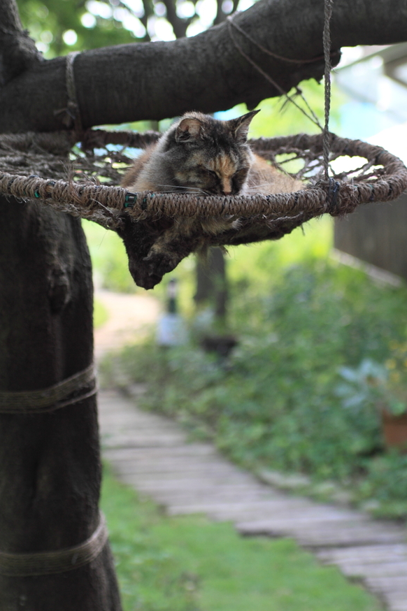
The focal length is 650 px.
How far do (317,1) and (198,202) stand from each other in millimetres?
899

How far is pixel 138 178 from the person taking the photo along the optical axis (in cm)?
209

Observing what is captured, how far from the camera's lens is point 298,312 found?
7981mm

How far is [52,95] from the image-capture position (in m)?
2.20

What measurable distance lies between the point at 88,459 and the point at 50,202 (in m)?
1.10

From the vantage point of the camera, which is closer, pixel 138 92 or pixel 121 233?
pixel 121 233

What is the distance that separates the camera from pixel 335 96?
40.6 ft

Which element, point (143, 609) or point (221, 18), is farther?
point (221, 18)

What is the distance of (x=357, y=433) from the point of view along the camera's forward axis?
5.77 meters

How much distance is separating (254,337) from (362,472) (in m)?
2.88

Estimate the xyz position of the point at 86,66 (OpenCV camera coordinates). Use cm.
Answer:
(-40, -82, 222)

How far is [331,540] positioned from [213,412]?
2735 millimetres

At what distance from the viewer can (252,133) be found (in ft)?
36.0

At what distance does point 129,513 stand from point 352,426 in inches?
85.1

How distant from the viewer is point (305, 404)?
6352 millimetres

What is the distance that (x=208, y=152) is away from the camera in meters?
1.98

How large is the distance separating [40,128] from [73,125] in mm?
115

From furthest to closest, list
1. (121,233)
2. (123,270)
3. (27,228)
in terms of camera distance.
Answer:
(123,270)
(27,228)
(121,233)

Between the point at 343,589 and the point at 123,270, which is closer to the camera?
the point at 343,589

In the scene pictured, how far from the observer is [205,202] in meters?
1.55

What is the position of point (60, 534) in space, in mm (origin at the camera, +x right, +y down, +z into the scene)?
(-496, 795, 2262)

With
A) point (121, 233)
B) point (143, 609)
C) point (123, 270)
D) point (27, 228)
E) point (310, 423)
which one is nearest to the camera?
point (121, 233)

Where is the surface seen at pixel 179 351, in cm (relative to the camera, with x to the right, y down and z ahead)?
(-31, 59, 841)
